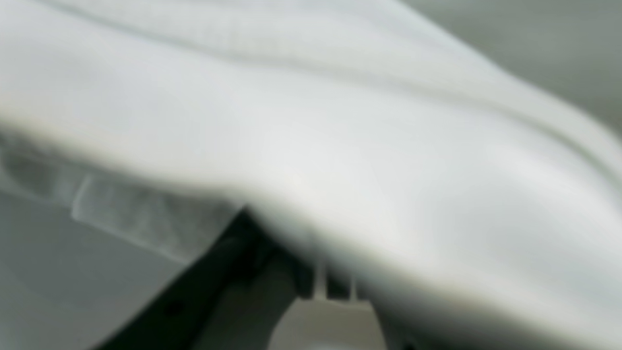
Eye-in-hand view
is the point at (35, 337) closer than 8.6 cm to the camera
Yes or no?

No.

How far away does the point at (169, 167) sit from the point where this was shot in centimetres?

About 10 cm.

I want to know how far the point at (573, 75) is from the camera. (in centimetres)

About 13 cm.

